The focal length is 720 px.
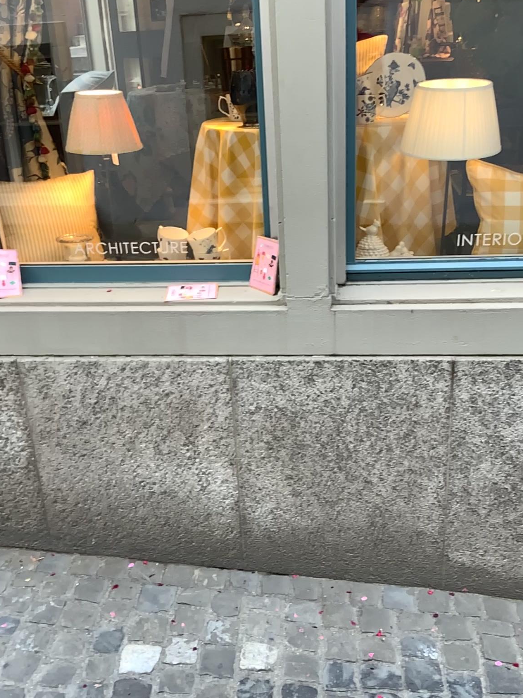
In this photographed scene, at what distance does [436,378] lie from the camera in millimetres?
1996

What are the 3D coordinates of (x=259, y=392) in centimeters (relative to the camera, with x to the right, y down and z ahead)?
(0, 12, 207)

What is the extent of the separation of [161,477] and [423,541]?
82cm

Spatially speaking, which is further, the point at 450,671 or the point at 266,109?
the point at 450,671

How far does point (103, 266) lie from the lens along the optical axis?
2.24m

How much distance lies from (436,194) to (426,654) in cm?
142

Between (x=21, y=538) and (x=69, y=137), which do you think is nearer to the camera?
(x=69, y=137)

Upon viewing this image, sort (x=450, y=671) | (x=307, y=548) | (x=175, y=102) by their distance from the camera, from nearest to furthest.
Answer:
1. (x=450, y=671)
2. (x=307, y=548)
3. (x=175, y=102)

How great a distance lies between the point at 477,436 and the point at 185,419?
844 mm

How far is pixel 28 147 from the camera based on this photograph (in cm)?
230

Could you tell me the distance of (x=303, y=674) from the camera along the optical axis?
1.92 meters

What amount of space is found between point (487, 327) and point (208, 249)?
922 mm

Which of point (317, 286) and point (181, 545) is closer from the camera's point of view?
point (317, 286)

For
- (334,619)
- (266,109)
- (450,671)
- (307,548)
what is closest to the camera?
(266,109)

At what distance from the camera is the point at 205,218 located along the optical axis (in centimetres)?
247

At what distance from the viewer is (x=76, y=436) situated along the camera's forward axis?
2198 mm

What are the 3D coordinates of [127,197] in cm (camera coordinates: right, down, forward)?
(-69, -78, 377)

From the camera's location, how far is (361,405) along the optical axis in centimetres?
205

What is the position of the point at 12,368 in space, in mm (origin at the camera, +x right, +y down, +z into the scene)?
(-733, 57, 2141)

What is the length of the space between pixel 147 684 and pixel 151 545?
1.63 feet

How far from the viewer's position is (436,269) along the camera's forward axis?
2034 mm

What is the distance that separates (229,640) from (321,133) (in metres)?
1.40

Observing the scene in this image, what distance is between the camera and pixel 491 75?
115 inches
